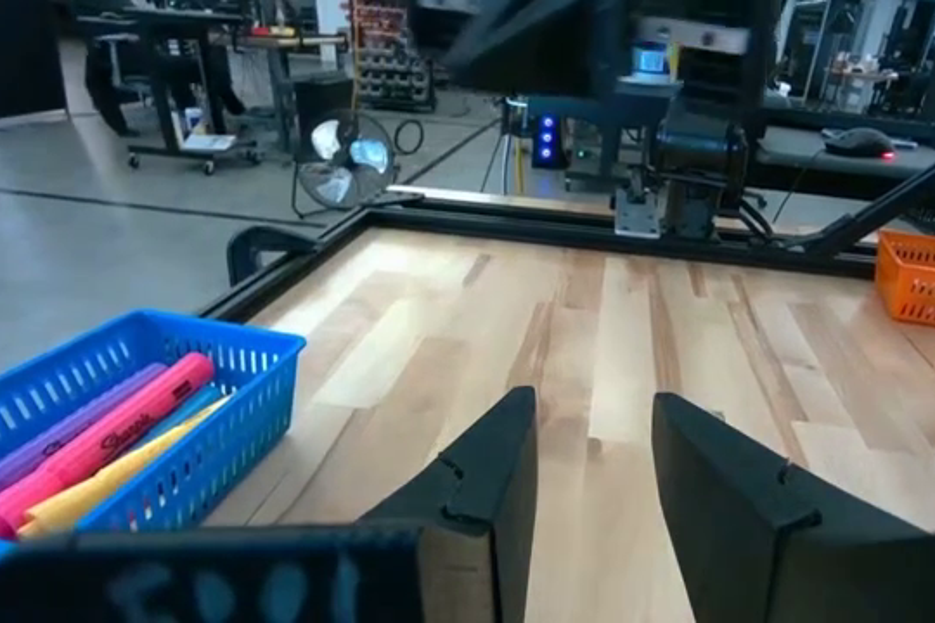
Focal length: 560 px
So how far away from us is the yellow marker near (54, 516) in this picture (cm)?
approx. 22.7 cm
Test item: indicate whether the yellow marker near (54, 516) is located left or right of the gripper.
left
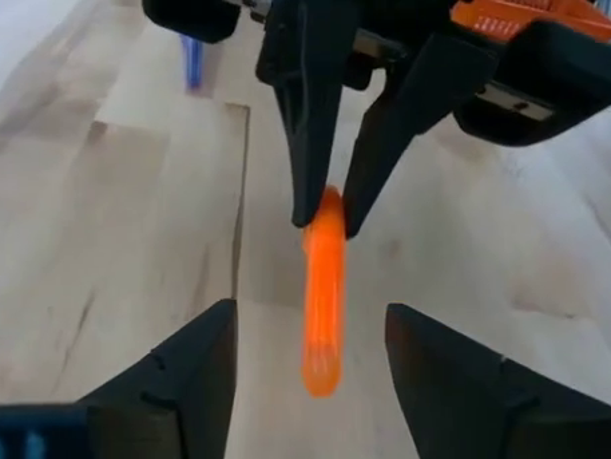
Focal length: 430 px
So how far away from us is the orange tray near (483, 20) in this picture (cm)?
approx. 39.8 cm
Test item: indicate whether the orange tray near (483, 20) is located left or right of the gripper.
right
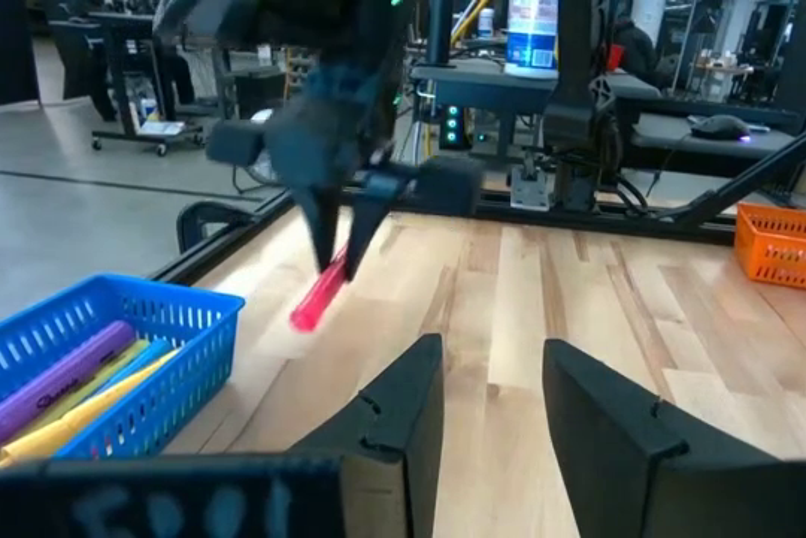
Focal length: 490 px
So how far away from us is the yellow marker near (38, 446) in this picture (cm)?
approx. 23.2 cm
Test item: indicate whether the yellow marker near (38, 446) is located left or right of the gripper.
left
